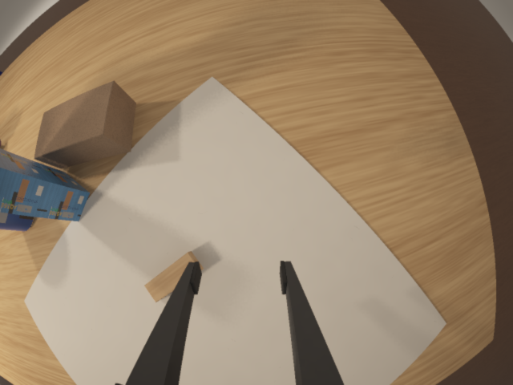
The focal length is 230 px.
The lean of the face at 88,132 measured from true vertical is 90°.
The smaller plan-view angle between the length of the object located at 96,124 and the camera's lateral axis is 6°.
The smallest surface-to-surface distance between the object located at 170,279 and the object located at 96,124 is 0.126 metres.
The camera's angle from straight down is 10°.
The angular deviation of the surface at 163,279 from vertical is 90°.
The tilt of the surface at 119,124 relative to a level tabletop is 90°.
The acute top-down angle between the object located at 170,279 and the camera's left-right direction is 38°.
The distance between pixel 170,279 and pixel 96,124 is 0.162 metres.
